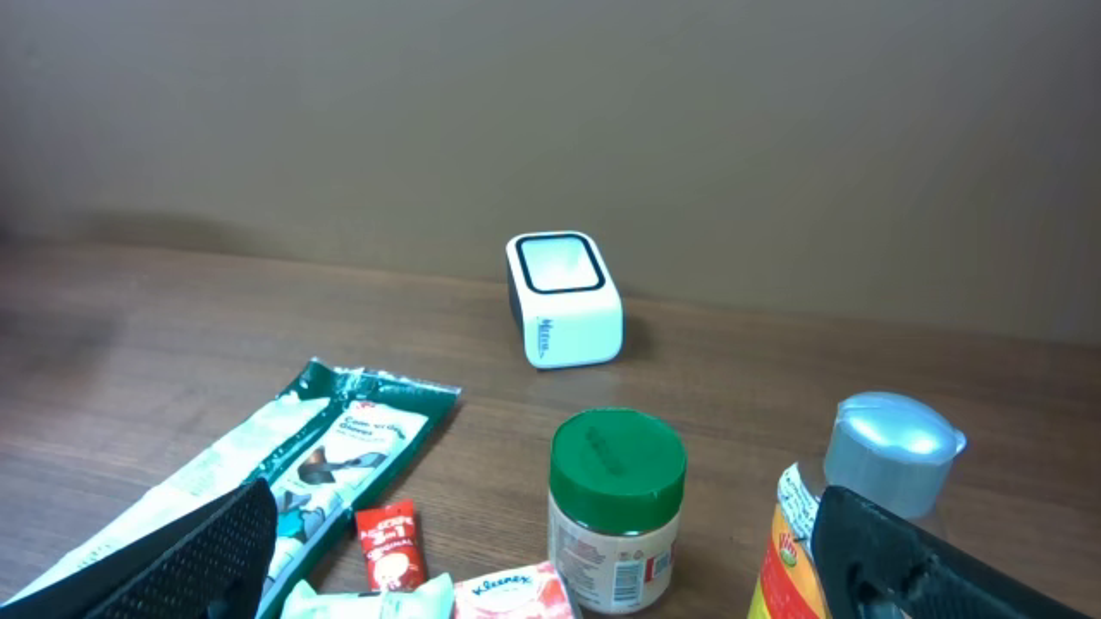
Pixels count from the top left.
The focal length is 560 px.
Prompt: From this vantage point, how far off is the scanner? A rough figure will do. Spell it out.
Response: Forty-nine centimetres.

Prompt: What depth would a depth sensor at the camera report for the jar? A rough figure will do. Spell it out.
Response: Twenty-five centimetres.

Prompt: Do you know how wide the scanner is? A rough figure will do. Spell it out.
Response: Nine centimetres.

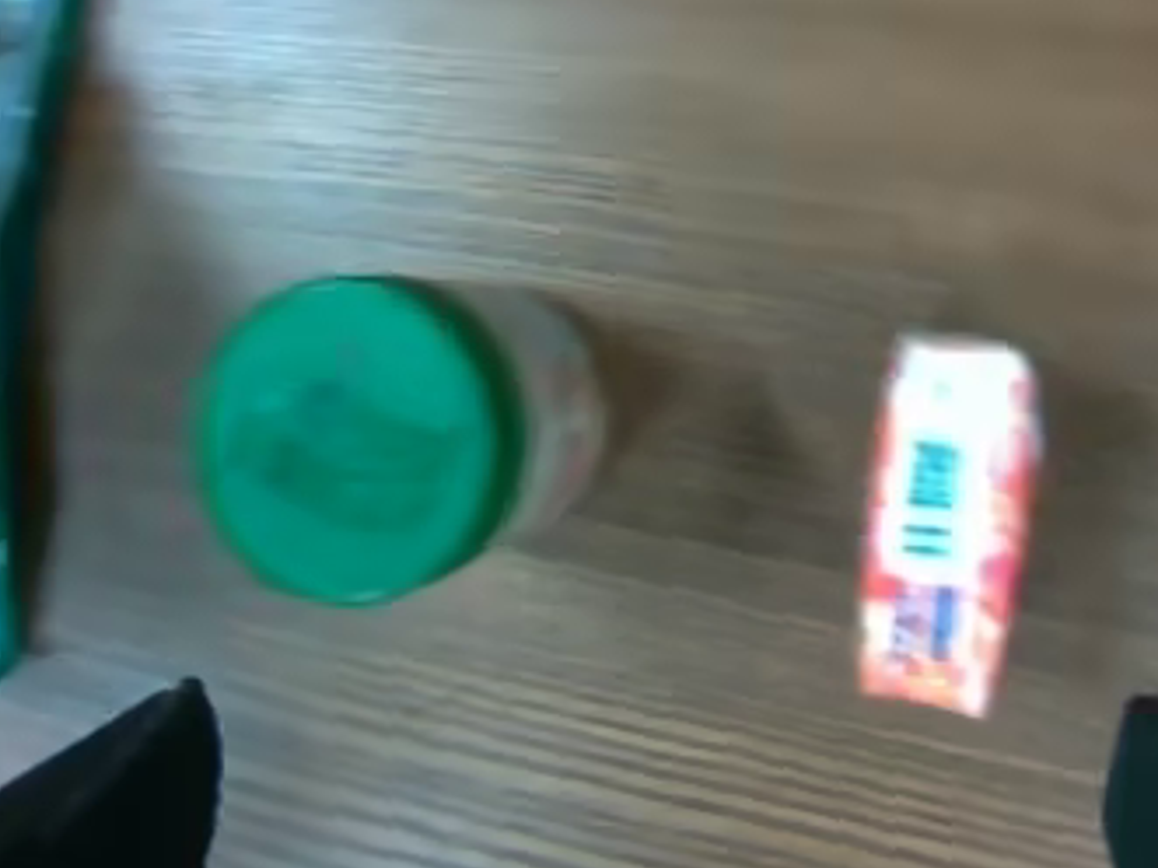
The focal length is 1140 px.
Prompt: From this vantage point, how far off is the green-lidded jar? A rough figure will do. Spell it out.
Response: Twenty-two centimetres.

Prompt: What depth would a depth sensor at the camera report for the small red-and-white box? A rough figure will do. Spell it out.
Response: Twenty-two centimetres.

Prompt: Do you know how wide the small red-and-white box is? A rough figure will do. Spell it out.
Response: Three centimetres.

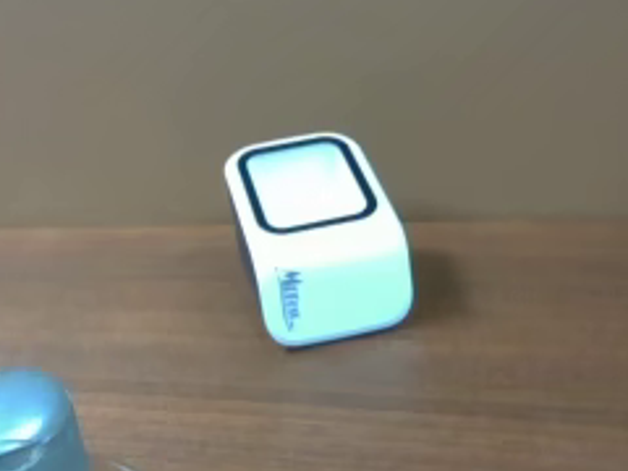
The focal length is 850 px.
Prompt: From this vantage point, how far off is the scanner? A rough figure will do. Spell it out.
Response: Forty-nine centimetres.

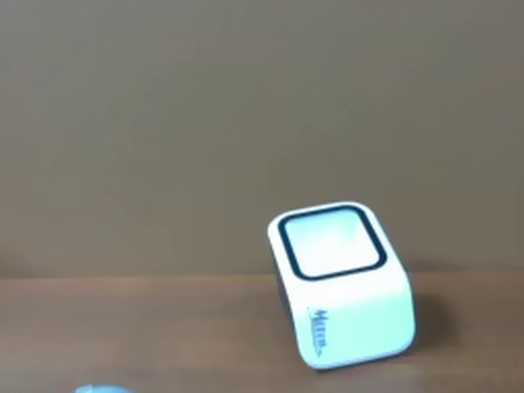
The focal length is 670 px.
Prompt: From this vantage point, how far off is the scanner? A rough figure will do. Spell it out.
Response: Forty-nine centimetres.

